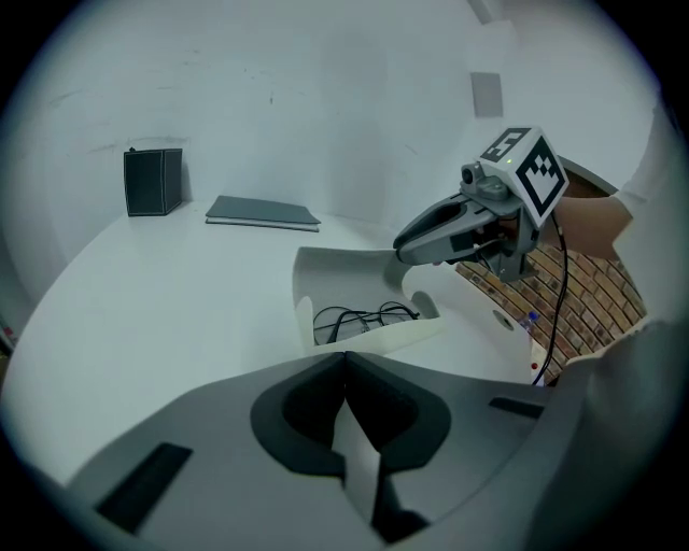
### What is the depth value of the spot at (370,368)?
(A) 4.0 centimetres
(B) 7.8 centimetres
B

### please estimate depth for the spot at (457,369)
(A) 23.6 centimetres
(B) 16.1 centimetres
B

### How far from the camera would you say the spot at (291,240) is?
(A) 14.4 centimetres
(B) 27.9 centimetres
B

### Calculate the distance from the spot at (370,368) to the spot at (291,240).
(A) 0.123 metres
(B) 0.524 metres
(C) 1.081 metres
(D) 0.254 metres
D

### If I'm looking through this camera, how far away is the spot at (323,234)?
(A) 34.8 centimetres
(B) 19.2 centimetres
A

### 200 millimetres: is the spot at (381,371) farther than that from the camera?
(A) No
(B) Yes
A

